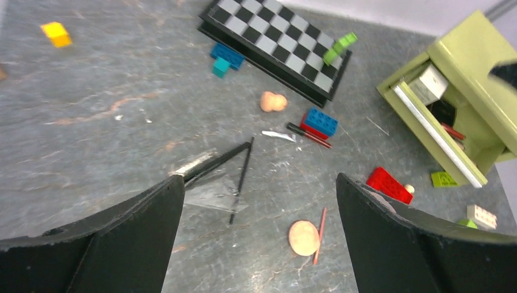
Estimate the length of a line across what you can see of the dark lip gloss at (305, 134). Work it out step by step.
Physical size ≈ 10.3 cm
Edge pixels: (286, 124), (330, 147)
Size in the image = sqrt((330 - 286)^2 + (147 - 124)^2) = 50 px
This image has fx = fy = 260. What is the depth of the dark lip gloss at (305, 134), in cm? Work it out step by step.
Depth = focal length * physical size / size in the image = 260 * 10.3 / 50 = 53.6 cm
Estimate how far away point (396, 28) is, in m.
0.76
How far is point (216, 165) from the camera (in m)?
0.46
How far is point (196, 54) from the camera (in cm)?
52.4
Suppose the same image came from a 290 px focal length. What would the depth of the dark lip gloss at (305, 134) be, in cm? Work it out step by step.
Depth = focal length * physical size / size in the image = 290 * 10.3 / 50 = 59.7 cm
